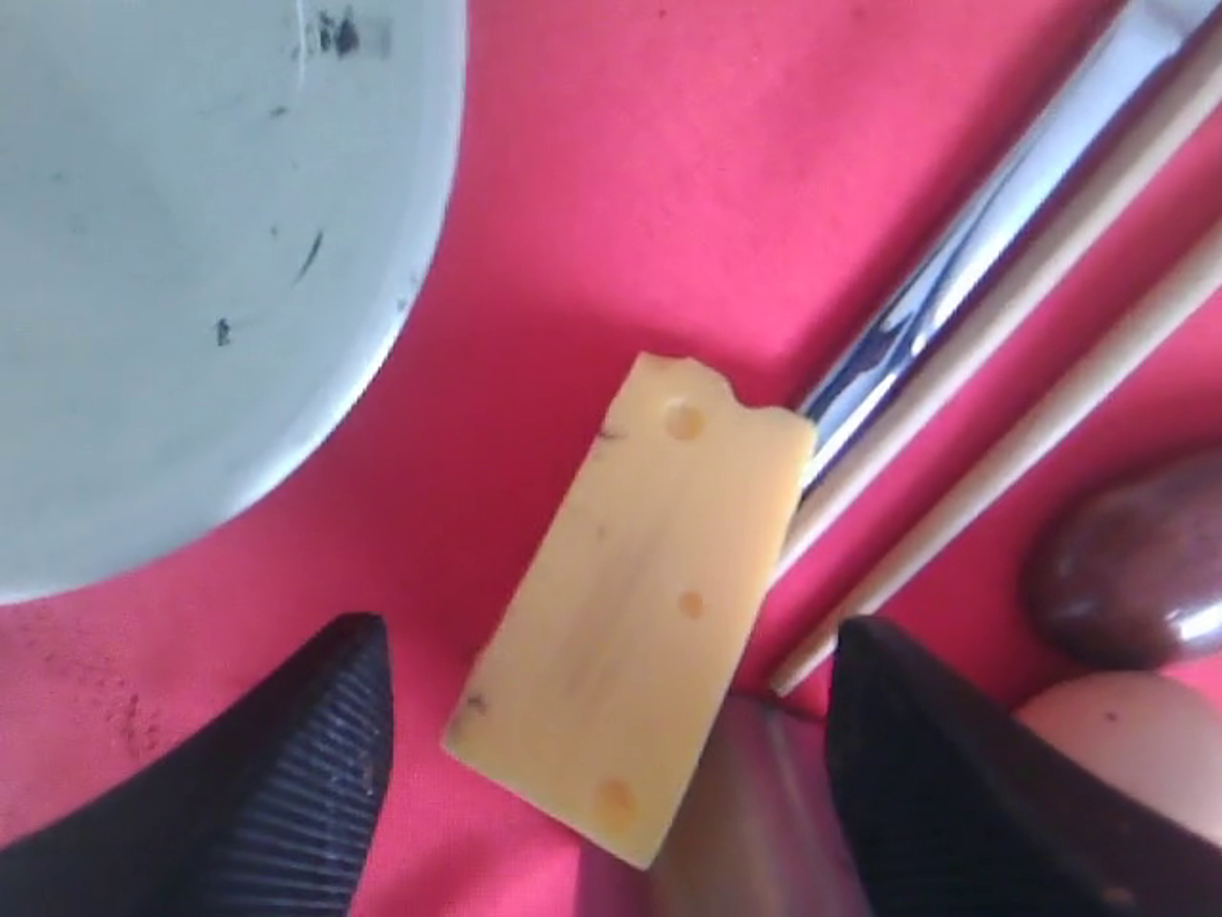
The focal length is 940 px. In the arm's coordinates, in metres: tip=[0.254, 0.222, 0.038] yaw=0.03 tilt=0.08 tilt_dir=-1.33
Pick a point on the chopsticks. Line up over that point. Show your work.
Chopsticks: at (1032, 295)
Where the gripper would land: (614, 601)
Offset right in the image ≈ 0.065 m
Offset up in the image ≈ 0.038 m
Image right, in the arm's axes = (cos(yaw), sin(yaw)) = (cos(0.03), sin(0.03)) = (1.000, 0.030)
Image up, in the arm's axes = (-sin(yaw), cos(yaw)) = (-0.030, 1.000)
Move = offset right × image right + offset up × image up = 0.065 × (1.000, 0.030) + 0.038 × (-0.030, 1.000) = (0.064, 0.040) m
New position = tip + move = (0.254, 0.222) + (0.064, 0.040) = (0.318, 0.262) m
Length of the move = √(0.064² + 0.040²) = 0.075 m
Already lined up (within 0.02 m)? 0.075 ≥ 0.02, so no
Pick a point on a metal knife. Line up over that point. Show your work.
Metal knife: at (898, 325)
Where the gripper would land: (614, 601)
Offset right in the image ≈ 0.046 m
Offset up in the image ≈ 0.033 m
Image right, in the arm's axes = (cos(yaw), sin(yaw)) = (cos(0.03), sin(0.03)) = (1.000, 0.030)
Image up, in the arm's axes = (-sin(yaw), cos(yaw)) = (-0.030, 1.000)
Move = offset right × image right + offset up × image up = 0.046 × (1.000, 0.030) + 0.033 × (-0.030, 1.000) = (0.045, 0.034) m
New position = tip + move = (0.254, 0.222) + (0.045, 0.034) = (0.299, 0.256) m
Length of the move = √(0.045² + 0.034²) = 0.056 m
Already lined up (within 0.02 m)? 0.056 ≥ 0.02, so no
